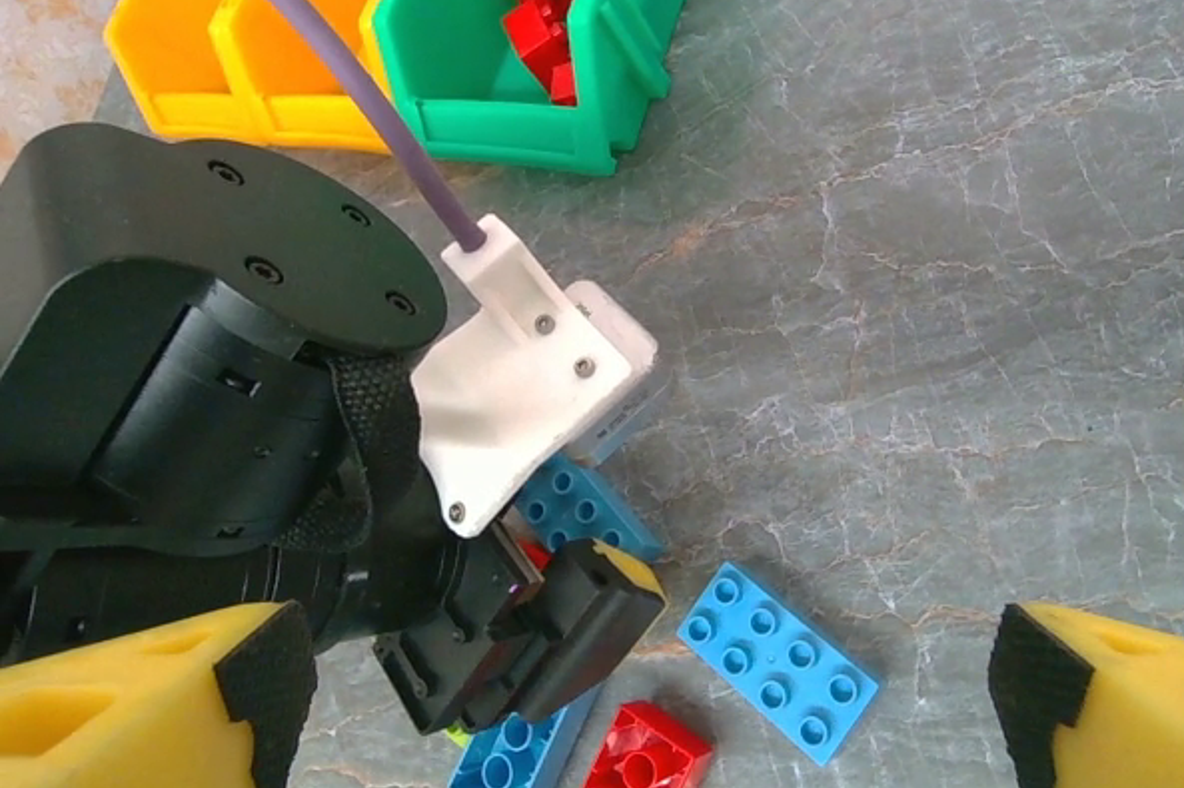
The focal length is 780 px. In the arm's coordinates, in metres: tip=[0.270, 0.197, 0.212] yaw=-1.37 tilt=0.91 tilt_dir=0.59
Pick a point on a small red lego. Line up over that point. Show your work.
Small red lego: pixel (649, 767)
Where the gripper would land: (911, 642)
Error right in the picture ≈ -0.090 m
Error up in the picture ≈ -0.041 m
Picture right, in the arm's axes = (cos(yaw), sin(yaw)) = (cos(-1.37), sin(-1.37)) = (0.199, -0.980)
Picture up, in the arm's axes = (-sin(yaw), cos(yaw)) = (0.980, 0.199)
Move = error right × picture right + error up × picture up = -0.090 × (0.199, -0.980) + (-0.041) × (0.980, 0.199) = (-0.058, 0.080) m
Goal = tip + move = (0.270, 0.197) + (-0.058, 0.080) = (0.212, 0.277) m
Length of the move = √((-0.058)² + 0.080²) = 0.099 m
Lined up to begin with (within 0.02 m)? 0.099 ≥ 0.02, so no
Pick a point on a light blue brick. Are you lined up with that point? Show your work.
Light blue brick: pixel (566, 501)
Where the gripper would land: (911, 642)
Error right in the picture ≈ -0.122 m
Error up in the picture ≈ 0.052 m
Picture right, in the arm's axes = (cos(yaw), sin(yaw)) = (cos(-1.37), sin(-1.37)) = (0.199, -0.980)
Picture up, in the arm's axes = (-sin(yaw), cos(yaw)) = (0.980, 0.199)
Move = error right × picture right + error up × picture up = -0.122 × (0.199, -0.980) + 0.052 × (0.980, 0.199) = (0.027, 0.130) m
Goal = tip + move = (0.270, 0.197) + (0.027, 0.130) = (0.297, 0.327) m
Length of the move = √(0.027² + 0.130²) = 0.133 m
Lined up (within 0.02 m)? 0.133 ≥ 0.02, so no
